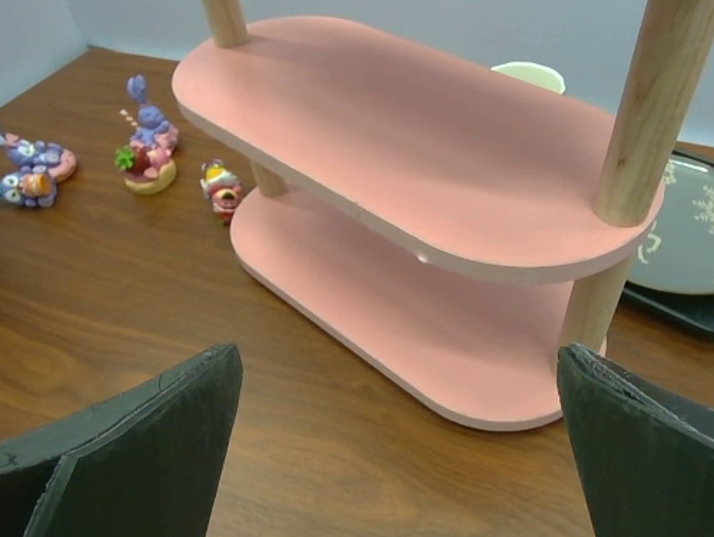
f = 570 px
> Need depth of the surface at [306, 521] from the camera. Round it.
16 in from the camera.
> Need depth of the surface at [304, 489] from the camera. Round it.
16 in from the camera.
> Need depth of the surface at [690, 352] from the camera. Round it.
18 in from the camera.
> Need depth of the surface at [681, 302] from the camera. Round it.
19 in from the camera.
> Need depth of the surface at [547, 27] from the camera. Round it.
26 in from the camera.
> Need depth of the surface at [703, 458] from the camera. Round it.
3 in from the camera.
